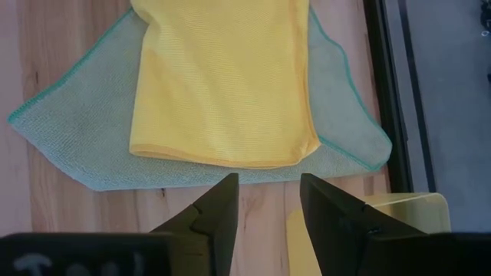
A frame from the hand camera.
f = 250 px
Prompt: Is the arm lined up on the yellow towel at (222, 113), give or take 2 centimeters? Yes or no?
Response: no

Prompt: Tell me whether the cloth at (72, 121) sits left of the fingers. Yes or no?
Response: yes

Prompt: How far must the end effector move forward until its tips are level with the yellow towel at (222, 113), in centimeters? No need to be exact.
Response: 13

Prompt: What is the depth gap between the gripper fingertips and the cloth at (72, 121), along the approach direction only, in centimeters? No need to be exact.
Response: 10

